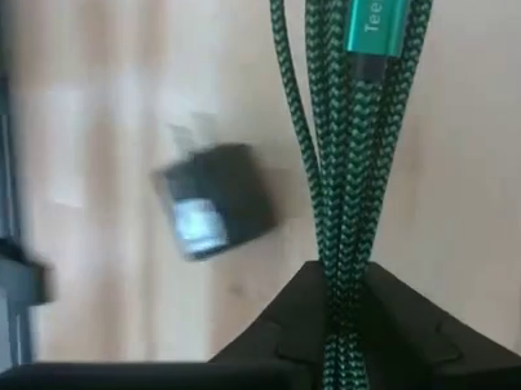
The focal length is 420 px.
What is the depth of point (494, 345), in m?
0.065
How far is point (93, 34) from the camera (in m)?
0.209
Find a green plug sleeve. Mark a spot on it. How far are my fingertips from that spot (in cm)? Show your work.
Where the fingertips would meet: at (343, 278), depth ≈ 10.9 cm
Green plug sleeve: at (379, 22), depth ≈ 8.1 cm
Forward = object depth − fingertip depth = 8.1 − 10.9 = -2.8 cm
Right of the fingertips ≈ 0.4 cm
Down from the fingertips ≈ -5.4 cm
Total distance = √(forward² + right² + down²) = √((-2.8)² + 0.4² + (-5.4)²) = 6.1 cm
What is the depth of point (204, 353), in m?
0.212
